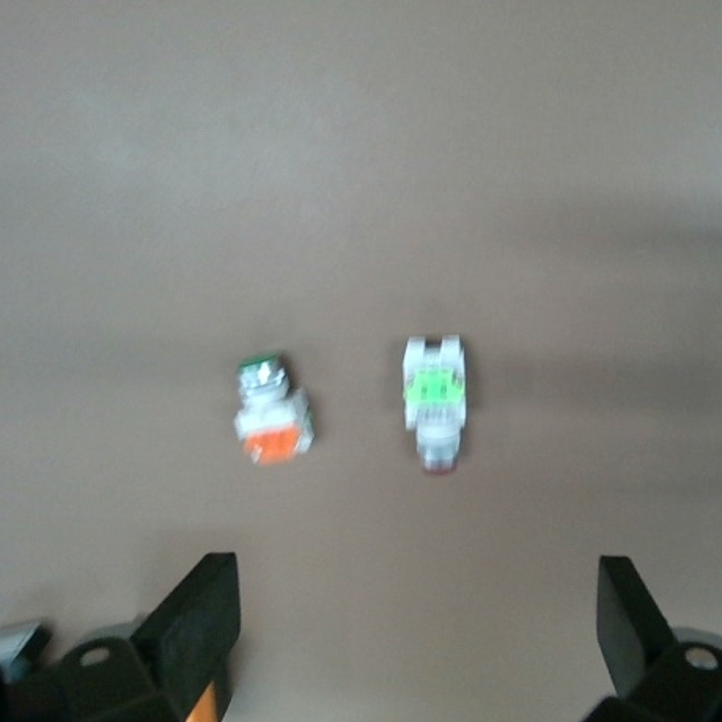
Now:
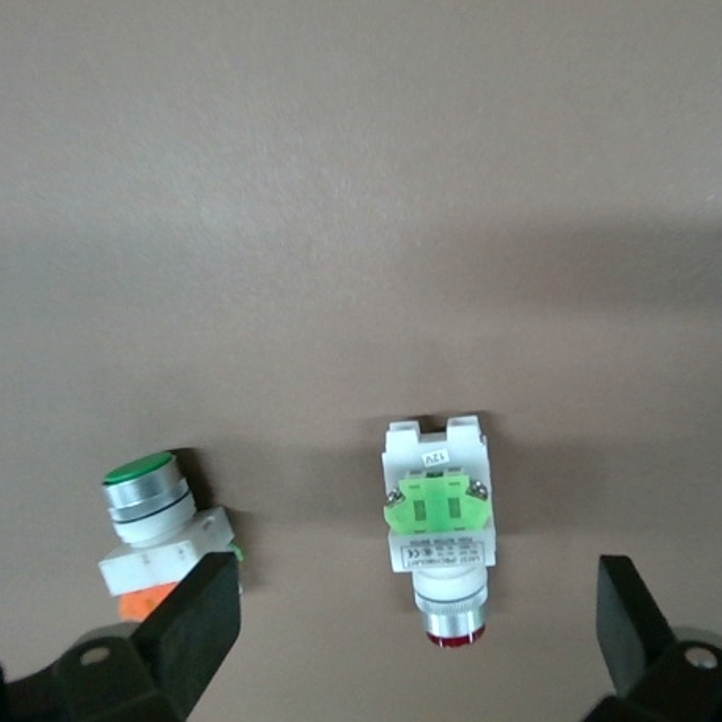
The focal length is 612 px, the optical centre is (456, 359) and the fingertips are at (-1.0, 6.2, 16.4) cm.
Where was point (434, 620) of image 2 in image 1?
[427, 459]
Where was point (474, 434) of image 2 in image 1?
[457, 348]
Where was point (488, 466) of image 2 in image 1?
[463, 368]
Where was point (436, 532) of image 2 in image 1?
[432, 405]
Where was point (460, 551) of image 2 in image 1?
[445, 418]
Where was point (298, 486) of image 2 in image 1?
[351, 375]
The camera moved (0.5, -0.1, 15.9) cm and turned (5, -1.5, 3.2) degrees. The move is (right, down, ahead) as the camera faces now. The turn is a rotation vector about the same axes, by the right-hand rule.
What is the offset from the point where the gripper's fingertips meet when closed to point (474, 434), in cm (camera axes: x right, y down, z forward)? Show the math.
Match in image 1: (457, 348)
Lens distortion: small
Corrected for the turn = (457, 348) rotated by (-5, 1.5, -3.2) degrees = (474, 401)
Parallax in y = 401 - 434 = -33 px
Pixels from centre = 401 - 359 = 42 px
Depth = (focal length * move down - pixels from centre * move ahead) / parallax = (612 * (-0.1) - 42 * 15.9) / (-33) = (-61.2 - 667.8) / (-33) = -729 / (-33) = 22.1 cm
Right of the camera = (x - centre x) * depth / focal length = (474 - 456) * 22.1 / 612 = 0.7 cm
Down from the camera = (y - centre y) * depth / focal length = (434 - 359) * 22.1 / 612 = 2.7 cm
From the fingertips = (right, down, depth) - fingertips = (0.7, 2.7, 22.1) - (-1.0, 6.2, 16.4) = (1.7, -3.5, 5.7) cm
Is that point where the fingertips would close? no
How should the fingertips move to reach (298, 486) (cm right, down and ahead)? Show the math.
Match in image 1: (351, 375)
Lens distortion: small
Corrected for the turn = (351, 375) rotated by (-5, 1.5, -3.2) degrees = (369, 434)
Parallax in x = 369 - 298 = 71 px
Pixels from centre = 369 - 456 = -87 px
Depth = (focal length * move right - pixels from centre * move ahead) / parallax = (612 * 0.5 - (-87) * 15.9) / 71 = (306 - (-1383.3)) / 71 = 1689.3 / 71 = 23.8 cm
Right of the camera = (x - centre x) * depth / focal length = (298 - 456) * 23.8 / 612 = -6.1 cm
Down from the camera = (y - centre y) * depth / focal length = (486 - 359) * 23.8 / 612 = 4.9 cm
From the fingertips = (right, down, depth) - fingertips = (-6.1, 4.9, 23.8) - (-1.0, 6.2, 16.4) = (-5.1, -1.3, 7.4) cm
Is that point where the fingertips would close? no
